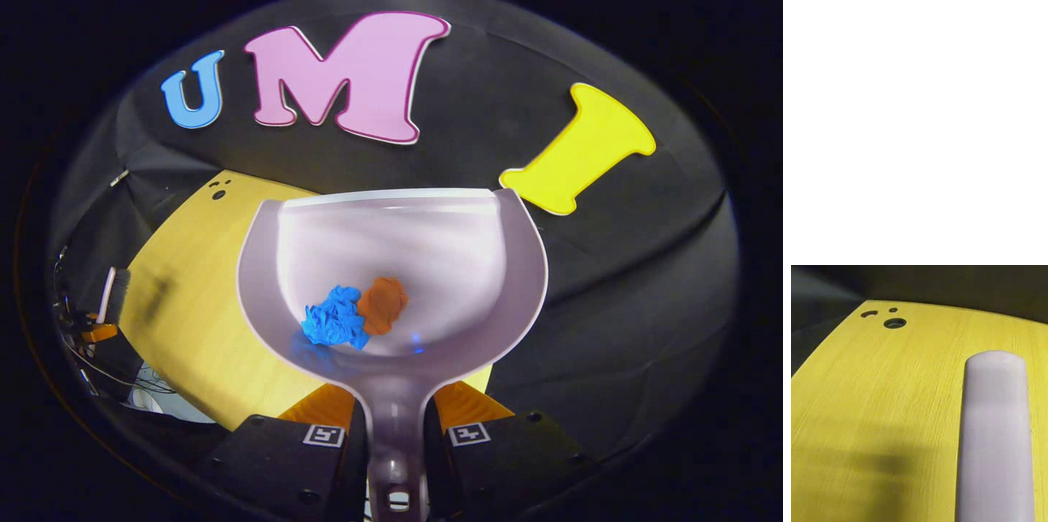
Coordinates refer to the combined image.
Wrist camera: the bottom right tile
- Nearer to camera: the broom seen at (994,468), or the yellow desk seen at (861,468)?
= broom
- The surface at (819,422) vs the surface at (941,496): how much deeper into the scene is the first in centimetres? No need to be exact. Number only.
= 10
- What's the 3D distance the broom seen at (994,468) to the yellow desk seen at (861,468) in centimetres? No need to be exact. Number only.
= 27
- I want to know how far the surface at (1041,278) is from the camera. (in centimetres) No need to be exact. Number only.
= 49
- Does the surface at (892,369) lie beyond 20 centimetres of the camera?
= Yes.
- Give me the range from the camera to the surface at (853,397). (in centimetres) No need to be exact. Number only.
= 44
- What depth does the camera see the surface at (943,383) at in centimetres? No need to be exact. Number only.
= 46
